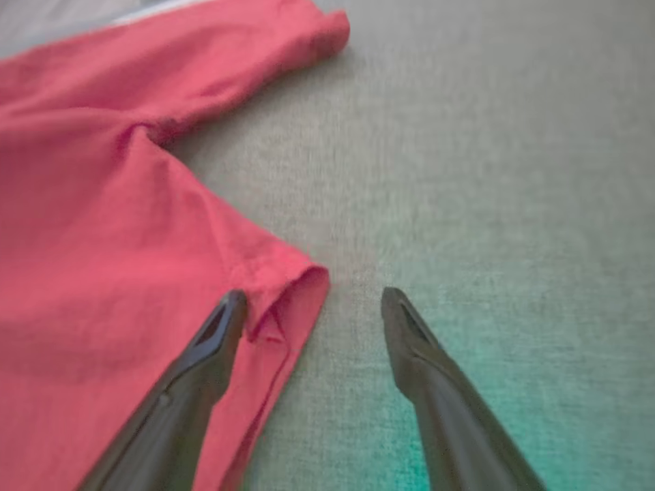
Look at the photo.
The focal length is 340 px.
Could you estimate how far the point at x=617, y=159 is from the camera, in centimeters?
Roughly 12.9 cm.

In three-dimensional space, how far apart are the point at x=632, y=242 and the point at x=413, y=245, in centimeters?
Approximately 7.0 cm.

Find the distance between the point at x=47, y=404 and the point at x=293, y=114. (in centimeters)
That's roughly 15.4 cm.

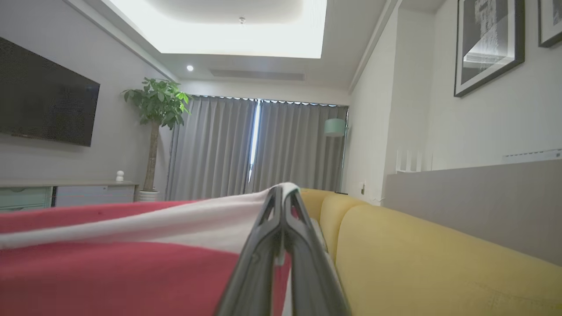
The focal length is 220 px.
Could you estimate how far the point at x=421, y=40 is from the camera, in centimeters?
Roughly 157.0 cm.

In three-dimensional space, how far apart are the point at x=44, y=55 and the point at x=406, y=189, in centimeters?
Approximately 318.1 cm.

Find the distance between the point at x=107, y=184 and the point at x=153, y=190. (in centimeters)
That's roughly 93.0 cm.

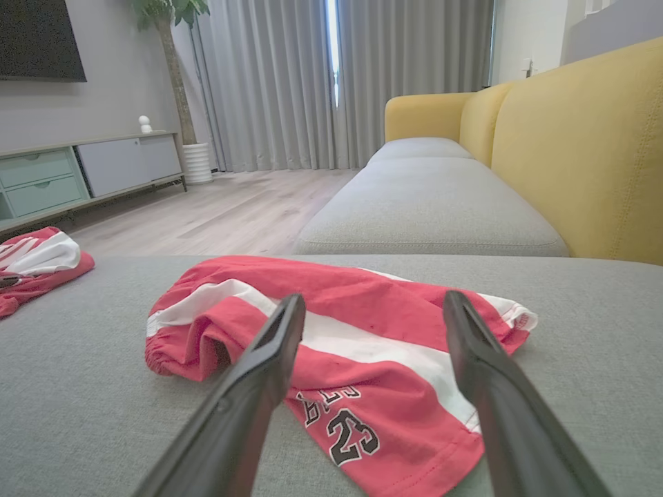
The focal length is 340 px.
Could you estimate how far the point at x=25, y=220 is from the camera, in centimeters?
Roughly 191.0 cm.

In three-dimensional space, how far apart are the point at x=510, y=312 and the point at x=343, y=70, in centimeters?
Approximately 375.5 cm.

Find the distance between the point at x=425, y=237 and the point at x=132, y=242. (in centimeters)
That's roughly 177.8 cm.

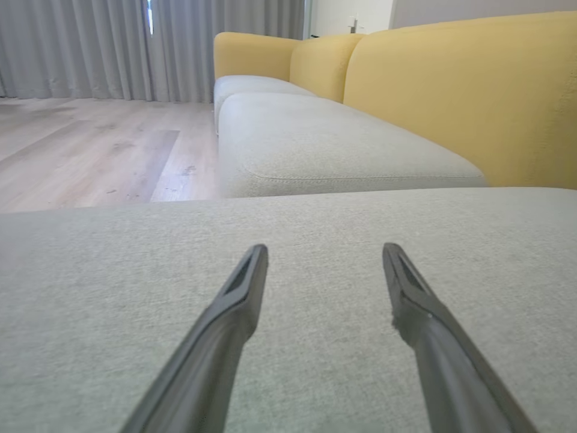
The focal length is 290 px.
Could you estimate how far the point at x=271, y=351 is from the camera, in centimeters?
Roughly 13.8 cm.

In three-dimensional space, how far apart are the point at x=113, y=154 and the point at x=443, y=49, in centimeters?
Approximately 157.2 cm.

Find the distance between the point at x=420, y=127 and the point at x=271, y=351. (in centimeters)
That's roughly 94.6 cm.

